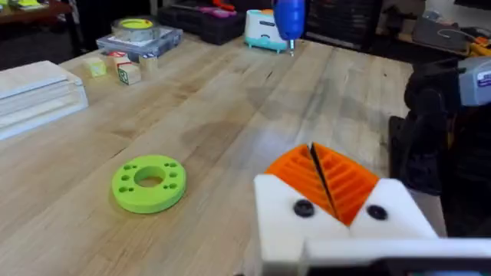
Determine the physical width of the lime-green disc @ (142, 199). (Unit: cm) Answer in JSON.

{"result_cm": 8.7}

